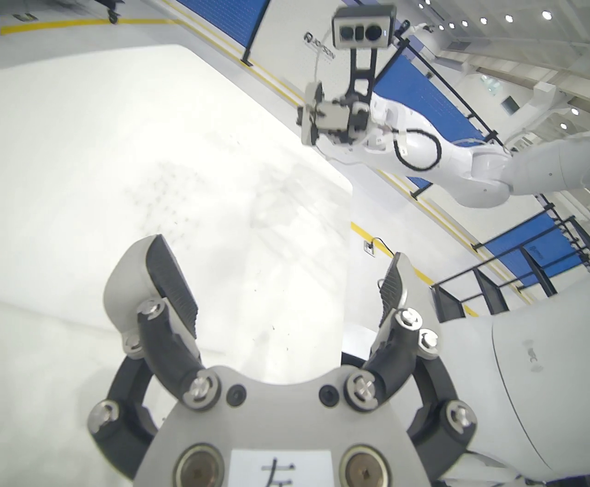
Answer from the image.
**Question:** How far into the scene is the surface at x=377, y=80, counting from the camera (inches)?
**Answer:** ~103.2 inches

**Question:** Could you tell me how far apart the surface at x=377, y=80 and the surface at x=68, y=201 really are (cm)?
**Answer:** ~339.2 centimeters

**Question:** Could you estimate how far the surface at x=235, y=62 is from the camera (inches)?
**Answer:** ~106.7 inches

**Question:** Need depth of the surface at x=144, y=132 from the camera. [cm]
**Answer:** ~31.5 centimeters

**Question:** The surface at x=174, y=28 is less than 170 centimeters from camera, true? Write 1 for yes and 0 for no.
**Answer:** 0

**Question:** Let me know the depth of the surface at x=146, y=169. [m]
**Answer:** ~0.284 meters

